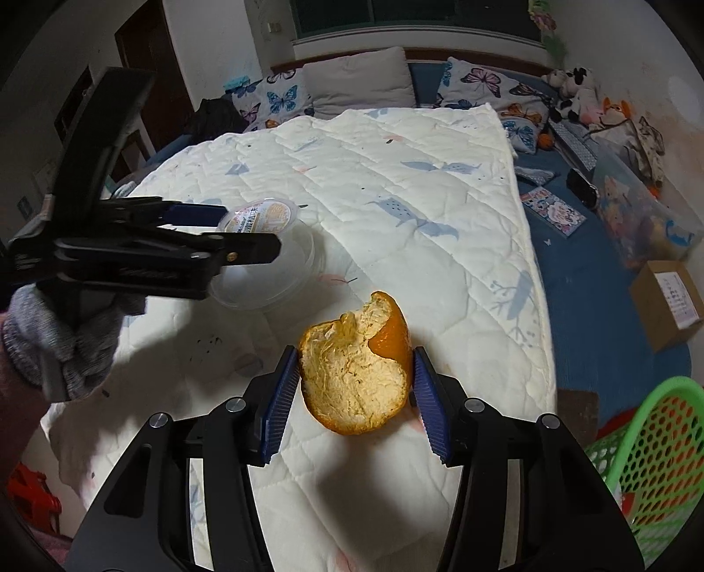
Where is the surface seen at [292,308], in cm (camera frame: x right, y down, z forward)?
(-4.4, 1.7, 18.8)

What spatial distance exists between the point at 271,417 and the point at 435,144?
36.7 cm

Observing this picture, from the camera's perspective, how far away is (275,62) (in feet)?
5.001

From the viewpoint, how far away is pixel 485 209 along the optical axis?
0.227 m

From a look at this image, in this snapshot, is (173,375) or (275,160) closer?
(173,375)

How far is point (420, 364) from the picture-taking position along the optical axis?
0.103 m

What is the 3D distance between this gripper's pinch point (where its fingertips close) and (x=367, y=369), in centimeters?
2.5

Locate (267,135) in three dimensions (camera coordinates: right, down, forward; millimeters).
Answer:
(-175, -298, 469)

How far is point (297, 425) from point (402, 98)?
1505 millimetres

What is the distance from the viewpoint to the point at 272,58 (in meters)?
1.470

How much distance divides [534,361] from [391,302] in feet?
0.332

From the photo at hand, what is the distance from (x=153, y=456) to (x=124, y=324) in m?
0.242

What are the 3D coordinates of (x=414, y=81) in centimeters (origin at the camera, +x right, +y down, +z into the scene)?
(32.6, -110.6, 115.7)

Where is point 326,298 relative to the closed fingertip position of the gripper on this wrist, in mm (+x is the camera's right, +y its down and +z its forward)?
(-21, -26, 59)

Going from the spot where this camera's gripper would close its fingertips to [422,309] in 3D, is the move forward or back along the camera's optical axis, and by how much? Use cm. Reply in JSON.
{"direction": "forward", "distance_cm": 4.2}

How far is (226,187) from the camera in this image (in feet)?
1.118

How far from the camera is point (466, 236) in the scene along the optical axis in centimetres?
20.8

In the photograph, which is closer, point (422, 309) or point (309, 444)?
point (309, 444)

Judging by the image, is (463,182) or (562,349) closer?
(463,182)

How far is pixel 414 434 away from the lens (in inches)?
4.85

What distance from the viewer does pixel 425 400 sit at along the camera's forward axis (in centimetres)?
9.1

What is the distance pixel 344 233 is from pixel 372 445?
0.167 metres

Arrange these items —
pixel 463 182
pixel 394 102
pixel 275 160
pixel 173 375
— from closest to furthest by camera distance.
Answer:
pixel 173 375, pixel 463 182, pixel 275 160, pixel 394 102

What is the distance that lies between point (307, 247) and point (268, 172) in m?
0.191

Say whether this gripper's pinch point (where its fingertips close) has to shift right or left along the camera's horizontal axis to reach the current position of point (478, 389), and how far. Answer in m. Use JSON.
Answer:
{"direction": "right", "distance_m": 0.067}

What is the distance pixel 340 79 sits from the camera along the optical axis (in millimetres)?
1178

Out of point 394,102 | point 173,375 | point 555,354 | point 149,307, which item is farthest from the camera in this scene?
point 394,102
